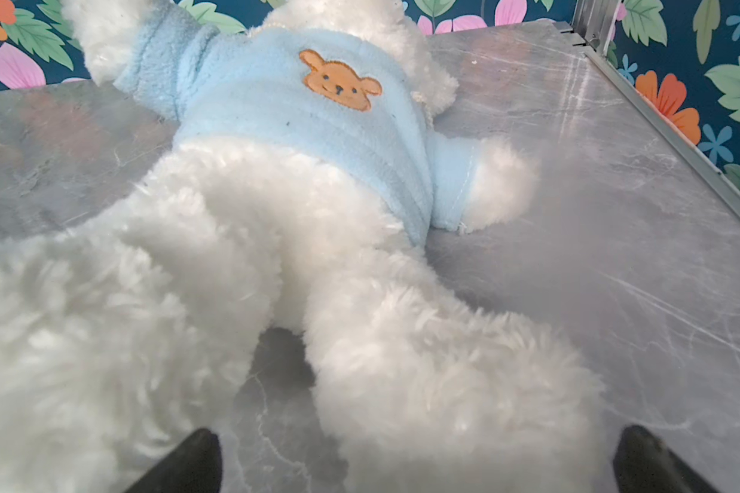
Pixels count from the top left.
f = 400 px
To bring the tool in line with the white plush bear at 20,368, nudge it left.
